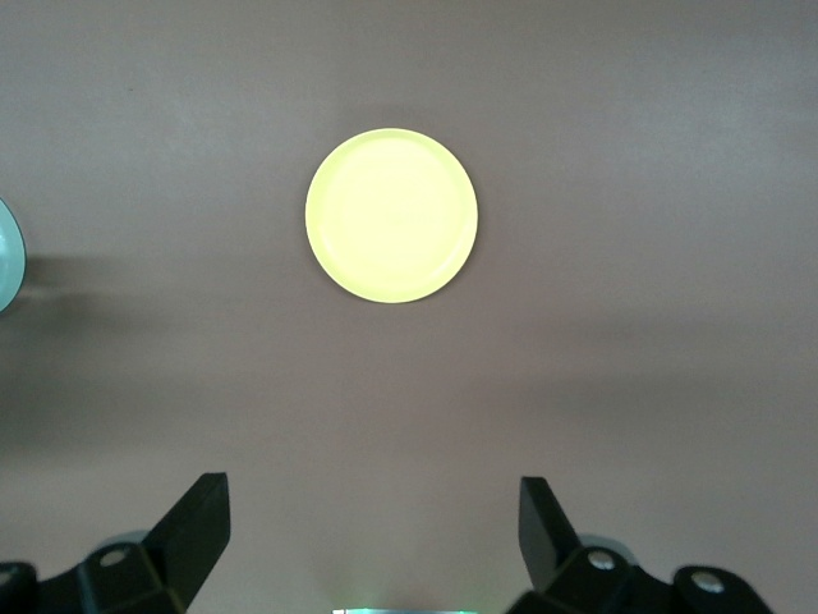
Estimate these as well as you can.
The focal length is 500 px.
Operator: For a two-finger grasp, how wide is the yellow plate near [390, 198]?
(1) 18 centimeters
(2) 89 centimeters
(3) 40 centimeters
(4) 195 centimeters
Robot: (1) 18 centimeters
